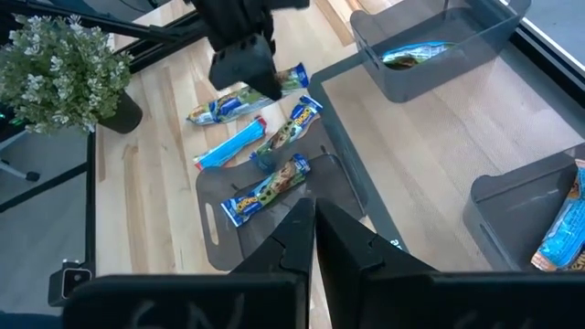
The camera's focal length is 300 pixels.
Which lies at a shorter distance from the camera: point <143, 171> or point <576, 91>?
a) point <143, 171>
b) point <576, 91>
b) point <576, 91>
Which sits further from the lens, point <407, 267> or point <553, 203>?
a) point <553, 203>
b) point <407, 267>
a) point <553, 203>
distance from camera to point <261, 154>?
a) 98.0 centimeters
b) 44.7 centimeters
b) 44.7 centimeters
